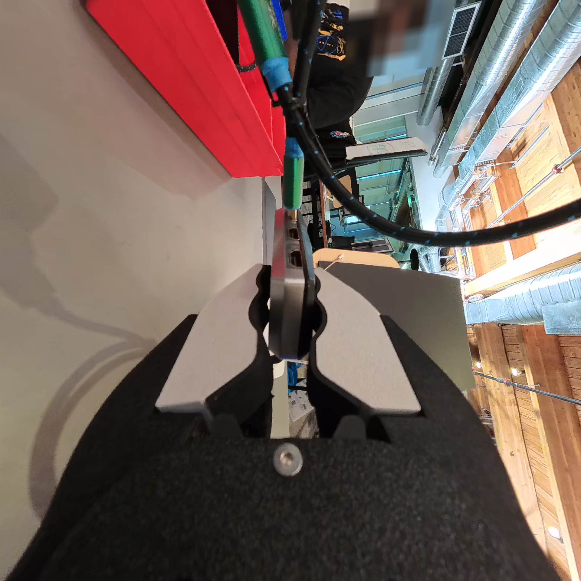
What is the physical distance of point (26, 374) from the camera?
14.9cm

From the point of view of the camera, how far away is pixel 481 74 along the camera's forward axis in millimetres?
3178

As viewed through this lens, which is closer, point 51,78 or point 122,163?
point 51,78

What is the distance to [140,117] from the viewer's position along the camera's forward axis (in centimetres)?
25.5

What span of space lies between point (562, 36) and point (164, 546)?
3.898 meters

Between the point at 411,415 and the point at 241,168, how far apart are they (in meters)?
0.452

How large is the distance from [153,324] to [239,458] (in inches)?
9.30

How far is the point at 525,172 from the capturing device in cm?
353.9

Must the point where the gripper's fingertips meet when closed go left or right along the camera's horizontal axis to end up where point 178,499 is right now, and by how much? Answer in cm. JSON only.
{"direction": "left", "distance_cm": 1.9}

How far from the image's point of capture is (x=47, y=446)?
156 mm

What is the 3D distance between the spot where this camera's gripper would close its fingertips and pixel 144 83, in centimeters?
29.0

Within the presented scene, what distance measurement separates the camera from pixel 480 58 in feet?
10.376

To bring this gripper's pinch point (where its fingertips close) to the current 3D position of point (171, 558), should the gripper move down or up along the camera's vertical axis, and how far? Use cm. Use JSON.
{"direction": "down", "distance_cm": 5.2}

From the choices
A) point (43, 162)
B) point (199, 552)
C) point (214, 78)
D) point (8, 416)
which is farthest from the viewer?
point (214, 78)

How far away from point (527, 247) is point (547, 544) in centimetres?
457.3

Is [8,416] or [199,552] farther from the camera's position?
[8,416]

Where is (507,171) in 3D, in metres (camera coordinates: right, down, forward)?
(3.350, -1.833, 3.761)

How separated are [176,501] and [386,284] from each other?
568 mm

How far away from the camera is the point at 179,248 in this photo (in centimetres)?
29.5

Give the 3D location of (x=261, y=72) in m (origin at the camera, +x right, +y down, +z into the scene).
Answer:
(-0.012, -0.090, 0.101)

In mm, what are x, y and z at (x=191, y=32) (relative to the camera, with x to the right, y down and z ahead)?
(-88, -229, 217)

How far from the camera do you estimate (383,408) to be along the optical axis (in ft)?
0.205

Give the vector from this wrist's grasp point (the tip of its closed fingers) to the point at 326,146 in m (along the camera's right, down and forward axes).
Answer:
(0.196, -0.781, 1.200)

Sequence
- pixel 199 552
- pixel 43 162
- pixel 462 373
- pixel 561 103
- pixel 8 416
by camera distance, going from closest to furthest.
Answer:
pixel 199 552 < pixel 8 416 < pixel 43 162 < pixel 462 373 < pixel 561 103

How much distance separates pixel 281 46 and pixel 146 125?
0.781ft

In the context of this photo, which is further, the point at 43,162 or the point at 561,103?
the point at 561,103

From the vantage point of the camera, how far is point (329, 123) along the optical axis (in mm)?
1117
